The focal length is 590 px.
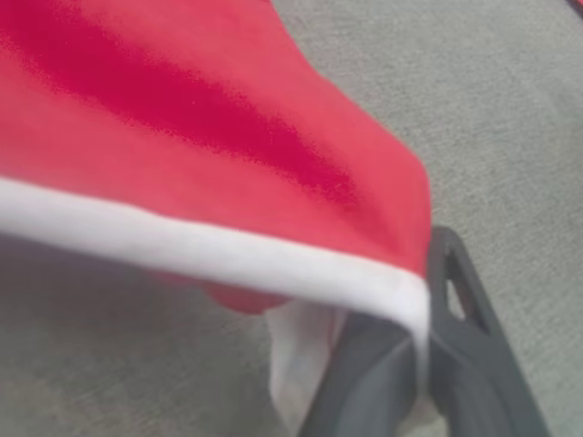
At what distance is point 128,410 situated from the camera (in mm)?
132

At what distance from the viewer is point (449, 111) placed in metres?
0.227

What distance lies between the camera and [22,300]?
0.447 feet

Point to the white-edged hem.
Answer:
(369,288)

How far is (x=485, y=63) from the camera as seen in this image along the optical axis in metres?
0.260

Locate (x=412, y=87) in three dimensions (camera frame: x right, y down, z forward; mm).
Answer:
(47, -52, 227)

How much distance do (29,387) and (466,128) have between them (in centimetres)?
16.9

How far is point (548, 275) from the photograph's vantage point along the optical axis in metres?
0.195

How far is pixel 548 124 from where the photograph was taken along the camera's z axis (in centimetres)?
25.3

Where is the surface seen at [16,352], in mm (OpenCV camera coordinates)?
(-53, 27, 131)

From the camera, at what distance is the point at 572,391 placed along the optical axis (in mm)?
169

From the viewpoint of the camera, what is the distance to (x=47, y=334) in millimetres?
134
